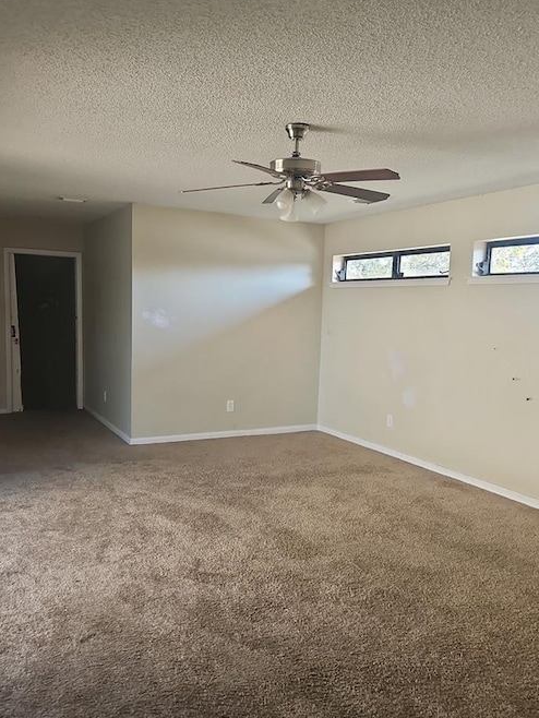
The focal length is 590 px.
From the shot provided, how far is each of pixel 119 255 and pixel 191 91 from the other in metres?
3.48

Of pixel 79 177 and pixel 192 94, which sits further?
pixel 79 177

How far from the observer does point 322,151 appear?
357 cm

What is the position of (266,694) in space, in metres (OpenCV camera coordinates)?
(-0.01, 1.24, 2.13)

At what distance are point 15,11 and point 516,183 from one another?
3.45m

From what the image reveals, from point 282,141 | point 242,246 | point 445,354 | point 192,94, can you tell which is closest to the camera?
point 192,94

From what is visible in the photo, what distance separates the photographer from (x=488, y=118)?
285 cm

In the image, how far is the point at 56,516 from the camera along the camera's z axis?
12.4ft

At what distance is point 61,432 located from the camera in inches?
241

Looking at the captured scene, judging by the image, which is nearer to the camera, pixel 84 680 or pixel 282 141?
pixel 84 680

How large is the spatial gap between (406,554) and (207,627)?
1.33m

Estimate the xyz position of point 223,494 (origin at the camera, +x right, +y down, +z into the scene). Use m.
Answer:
(-0.34, 1.00, 4.31)

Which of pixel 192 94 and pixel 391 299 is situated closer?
pixel 192 94

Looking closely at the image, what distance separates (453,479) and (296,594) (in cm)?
239

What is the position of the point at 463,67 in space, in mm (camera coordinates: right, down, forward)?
(737, -1108, 2281)

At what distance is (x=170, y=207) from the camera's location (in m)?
5.62

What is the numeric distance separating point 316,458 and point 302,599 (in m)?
2.59

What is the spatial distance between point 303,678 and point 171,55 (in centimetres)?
241

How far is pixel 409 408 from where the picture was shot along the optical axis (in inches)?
210

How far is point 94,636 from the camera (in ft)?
8.11

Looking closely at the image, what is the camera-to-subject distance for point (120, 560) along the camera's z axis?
3.19 meters

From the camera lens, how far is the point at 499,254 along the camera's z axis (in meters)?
4.61

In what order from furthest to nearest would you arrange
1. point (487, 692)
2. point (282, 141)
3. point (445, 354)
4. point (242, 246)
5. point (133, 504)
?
point (242, 246), point (445, 354), point (133, 504), point (282, 141), point (487, 692)
